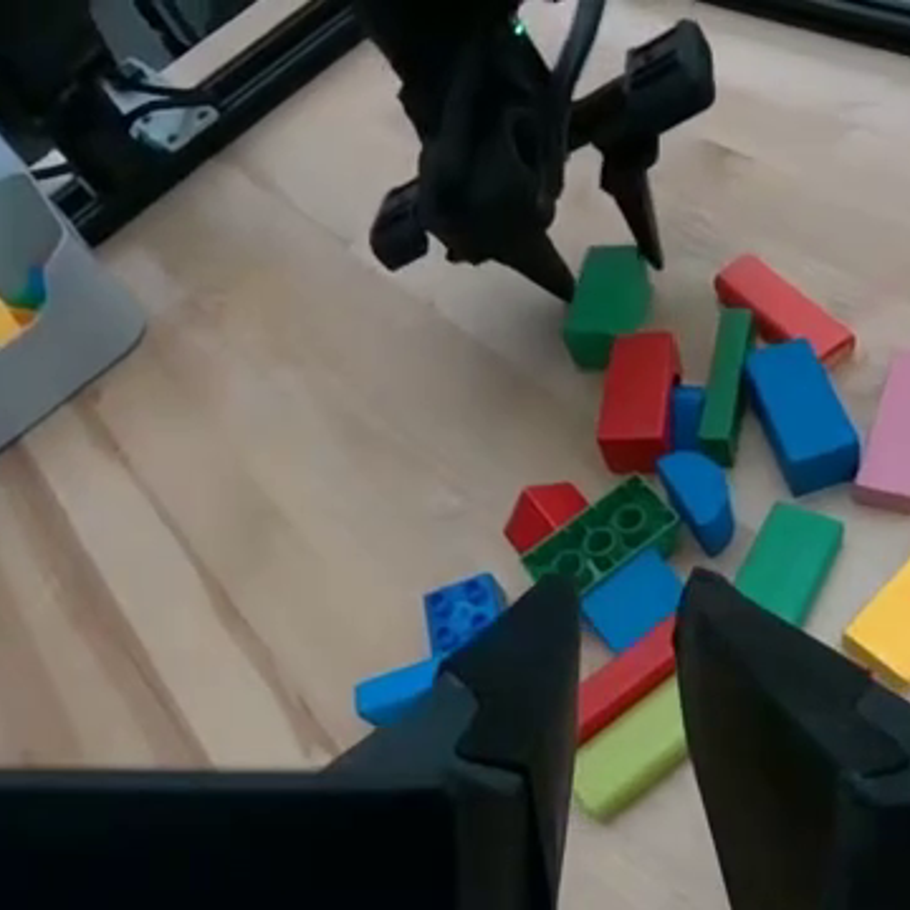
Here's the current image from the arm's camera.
Suppose a robot must pull the small red plastic block @ (645, 365), not push it, so it ends up further off-centre in the image. Which side of the small red plastic block @ (645, 365) should the gripper hold, left or right?
right
To move the view from the small red toy block @ (549, 504) over to the green block @ (792, 554), should the camera pan right or left?
right
Reading this image like a line of English text, which would you reach first, the small red toy block @ (549, 504) or the green block @ (792, 554)?
the small red toy block
